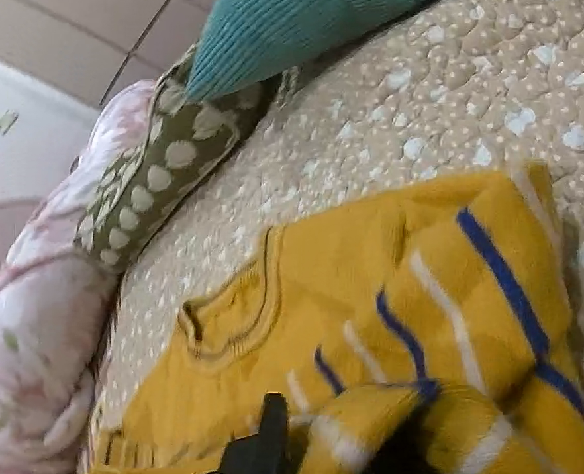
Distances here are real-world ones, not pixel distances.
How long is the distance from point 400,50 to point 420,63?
0.090 ft

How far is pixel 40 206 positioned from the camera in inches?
28.98

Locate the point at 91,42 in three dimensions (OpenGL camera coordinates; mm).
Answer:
(-1048, 1054, -1782)

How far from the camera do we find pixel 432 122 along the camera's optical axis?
21.0cm

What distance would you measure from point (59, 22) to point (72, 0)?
0.466 feet

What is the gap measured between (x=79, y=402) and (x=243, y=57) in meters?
0.580

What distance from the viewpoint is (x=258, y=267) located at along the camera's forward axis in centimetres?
27.3

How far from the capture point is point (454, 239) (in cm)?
11.5

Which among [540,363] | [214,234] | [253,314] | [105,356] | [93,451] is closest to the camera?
[540,363]

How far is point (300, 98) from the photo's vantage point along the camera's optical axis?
35.1cm

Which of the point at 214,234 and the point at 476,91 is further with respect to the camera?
the point at 214,234

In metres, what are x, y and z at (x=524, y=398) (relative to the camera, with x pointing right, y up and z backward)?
(0.064, -0.043, -0.093)

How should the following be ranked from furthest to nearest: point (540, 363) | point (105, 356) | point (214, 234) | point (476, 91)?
point (105, 356)
point (214, 234)
point (476, 91)
point (540, 363)

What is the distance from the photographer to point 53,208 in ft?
2.278

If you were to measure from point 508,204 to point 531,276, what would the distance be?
0.022 metres

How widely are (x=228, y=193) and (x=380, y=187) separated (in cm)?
22.5

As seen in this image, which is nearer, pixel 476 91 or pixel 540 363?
pixel 540 363

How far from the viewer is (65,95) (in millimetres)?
1971

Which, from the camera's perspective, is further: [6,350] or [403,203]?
[6,350]

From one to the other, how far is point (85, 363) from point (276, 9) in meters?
0.623

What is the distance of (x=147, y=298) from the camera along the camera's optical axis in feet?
1.652

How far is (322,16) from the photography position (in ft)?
0.930

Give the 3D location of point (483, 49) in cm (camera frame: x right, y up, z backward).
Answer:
(10.4, 11.0, -19.6)
